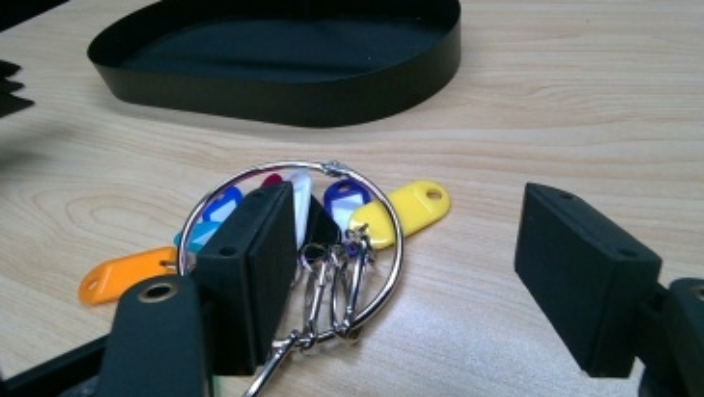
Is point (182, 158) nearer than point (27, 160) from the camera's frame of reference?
Yes

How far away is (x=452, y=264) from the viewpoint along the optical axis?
0.160 m

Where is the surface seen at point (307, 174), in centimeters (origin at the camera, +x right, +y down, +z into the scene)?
(-2.0, -1.1, 19.7)

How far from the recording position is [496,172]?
192 millimetres

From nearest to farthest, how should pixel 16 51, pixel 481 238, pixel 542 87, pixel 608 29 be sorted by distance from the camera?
pixel 481 238 → pixel 542 87 → pixel 608 29 → pixel 16 51

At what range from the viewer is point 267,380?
0.455ft

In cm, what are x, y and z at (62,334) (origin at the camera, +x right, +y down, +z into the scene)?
(-11.5, 5.4, 17.3)

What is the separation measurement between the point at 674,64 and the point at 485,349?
0.209 m

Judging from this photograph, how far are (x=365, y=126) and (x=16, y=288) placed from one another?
0.184 m

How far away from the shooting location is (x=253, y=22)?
0.388m

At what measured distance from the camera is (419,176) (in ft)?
0.654

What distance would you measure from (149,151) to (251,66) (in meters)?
0.107

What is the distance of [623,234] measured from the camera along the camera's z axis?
0.074m

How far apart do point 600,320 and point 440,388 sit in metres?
0.071

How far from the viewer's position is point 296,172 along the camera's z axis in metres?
0.201

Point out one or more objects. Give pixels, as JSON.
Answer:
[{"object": "metal ring", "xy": [334, 224]}]

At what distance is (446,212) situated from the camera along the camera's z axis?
178 millimetres

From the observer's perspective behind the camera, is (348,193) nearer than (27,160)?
Yes
